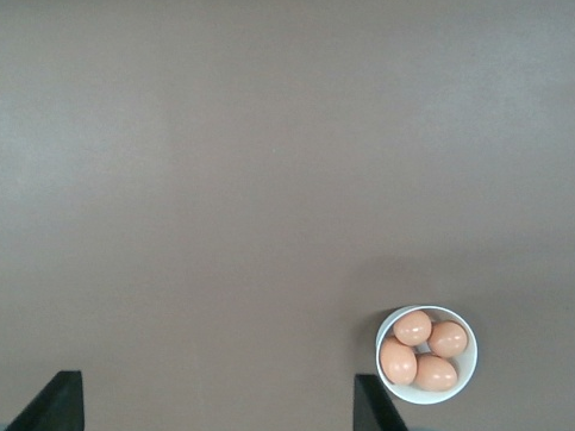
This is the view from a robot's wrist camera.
- Is a gripper opening of 2 inches too small to fit around the egg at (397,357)? Format: JSON
- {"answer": false}
- Keeping the camera still, which direction would the egg have to move to be centred left-to-right in the image? Answer left or right. Format: JSON
- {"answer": "left"}
- Please state how far the egg at (397,357) has to travel left/right, up/down and forward/back, in directions relative to the camera, to get to the bowl at (466,362). Give it in inches. Use signs: + is left and down and forward. Format: JSON
- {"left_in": -3.3, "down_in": 0.3, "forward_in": 0.3}
